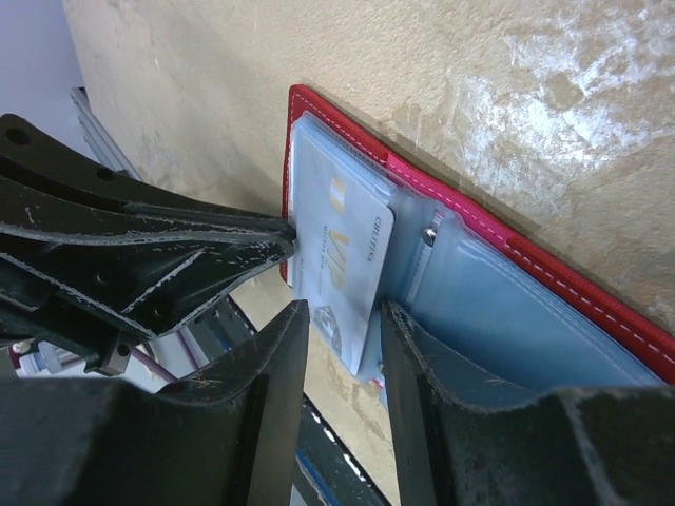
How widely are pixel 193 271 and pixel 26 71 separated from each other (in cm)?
51.5

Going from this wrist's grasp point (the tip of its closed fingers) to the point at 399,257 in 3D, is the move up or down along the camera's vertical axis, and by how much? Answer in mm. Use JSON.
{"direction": "up", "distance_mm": 18}

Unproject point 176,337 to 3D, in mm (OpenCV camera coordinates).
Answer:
(-199, 92, 486)

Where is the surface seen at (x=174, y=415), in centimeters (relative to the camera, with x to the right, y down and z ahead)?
(-1.8, 1.6, 4.3)

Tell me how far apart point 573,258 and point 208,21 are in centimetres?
19.5

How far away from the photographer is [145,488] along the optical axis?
1.51 inches

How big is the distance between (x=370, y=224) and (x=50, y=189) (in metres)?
0.127

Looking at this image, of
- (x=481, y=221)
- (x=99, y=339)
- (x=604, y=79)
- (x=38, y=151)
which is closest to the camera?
(x=604, y=79)

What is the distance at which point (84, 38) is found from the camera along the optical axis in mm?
415

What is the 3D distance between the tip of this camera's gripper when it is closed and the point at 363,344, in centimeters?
1.9

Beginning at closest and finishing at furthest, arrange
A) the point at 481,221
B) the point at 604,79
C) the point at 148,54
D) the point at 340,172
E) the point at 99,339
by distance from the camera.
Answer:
the point at 604,79 → the point at 481,221 → the point at 340,172 → the point at 99,339 → the point at 148,54

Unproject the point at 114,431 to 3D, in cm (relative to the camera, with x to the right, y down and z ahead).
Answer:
(-1.9, 1.4, 3.3)

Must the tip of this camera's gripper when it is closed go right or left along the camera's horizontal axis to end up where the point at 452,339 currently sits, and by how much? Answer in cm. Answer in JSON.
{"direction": "right", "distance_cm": 3.4}

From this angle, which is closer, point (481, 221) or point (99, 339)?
point (481, 221)

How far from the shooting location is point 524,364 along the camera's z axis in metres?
0.106

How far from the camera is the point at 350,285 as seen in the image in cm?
15.3

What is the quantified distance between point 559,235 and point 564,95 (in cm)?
3.1

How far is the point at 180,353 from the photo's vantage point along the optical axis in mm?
536

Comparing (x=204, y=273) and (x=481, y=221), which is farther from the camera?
(x=204, y=273)

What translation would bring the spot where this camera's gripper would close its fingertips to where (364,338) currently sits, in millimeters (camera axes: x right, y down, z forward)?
(8, 12, 7)

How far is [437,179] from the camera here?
0.392 ft

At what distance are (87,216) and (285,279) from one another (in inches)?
3.83

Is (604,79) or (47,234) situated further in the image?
(47,234)

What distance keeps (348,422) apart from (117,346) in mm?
122

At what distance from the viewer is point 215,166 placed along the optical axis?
253 millimetres

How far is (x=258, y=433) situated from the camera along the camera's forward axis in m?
0.069

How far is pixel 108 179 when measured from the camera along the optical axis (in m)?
0.173
